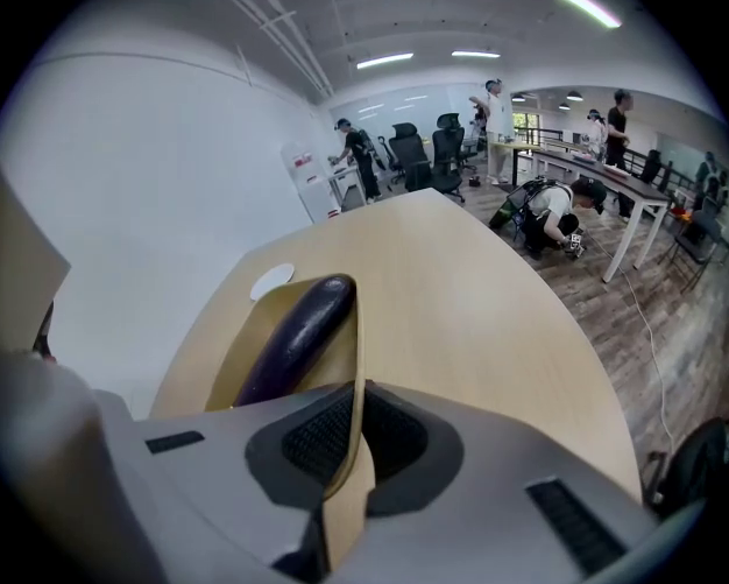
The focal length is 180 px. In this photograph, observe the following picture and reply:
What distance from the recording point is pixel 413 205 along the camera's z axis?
0.55m

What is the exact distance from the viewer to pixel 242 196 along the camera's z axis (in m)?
0.86

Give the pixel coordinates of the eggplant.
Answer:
[290, 333]

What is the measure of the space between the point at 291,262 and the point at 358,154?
2.83 metres

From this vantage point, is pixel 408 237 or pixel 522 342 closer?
pixel 522 342

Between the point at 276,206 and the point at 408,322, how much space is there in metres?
1.40

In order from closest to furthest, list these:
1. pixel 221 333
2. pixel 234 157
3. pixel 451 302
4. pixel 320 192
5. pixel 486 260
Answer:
pixel 451 302, pixel 486 260, pixel 221 333, pixel 234 157, pixel 320 192

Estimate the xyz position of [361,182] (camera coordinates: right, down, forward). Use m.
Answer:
(-0.046, -1.845, 2.674)

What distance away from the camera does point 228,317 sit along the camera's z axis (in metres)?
0.43

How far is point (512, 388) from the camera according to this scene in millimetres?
140

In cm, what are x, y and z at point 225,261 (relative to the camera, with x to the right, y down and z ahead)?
(-66.9, -14.7, 70.7)

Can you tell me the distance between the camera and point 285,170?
1397mm

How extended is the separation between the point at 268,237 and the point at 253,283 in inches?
27.19

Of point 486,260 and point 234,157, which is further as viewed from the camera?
point 234,157

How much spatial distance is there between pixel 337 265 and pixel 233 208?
850 mm

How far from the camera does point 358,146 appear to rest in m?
2.30

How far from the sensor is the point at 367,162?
8.183 ft

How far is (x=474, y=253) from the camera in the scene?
0.987 feet
